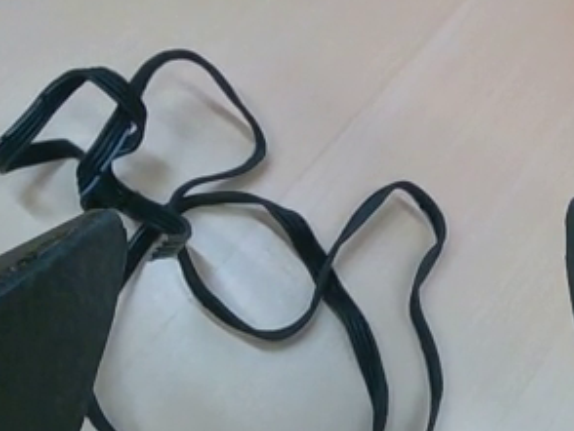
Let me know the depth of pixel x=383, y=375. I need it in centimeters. Around 23.0 cm
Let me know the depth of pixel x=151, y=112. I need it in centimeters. Around 26.2 cm
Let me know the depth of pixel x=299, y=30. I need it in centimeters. Around 27.2 cm
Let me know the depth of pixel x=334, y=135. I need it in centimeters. Around 25.8 cm
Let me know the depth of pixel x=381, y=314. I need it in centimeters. Around 23.8 cm
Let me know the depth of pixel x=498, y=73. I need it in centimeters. Around 26.5 cm
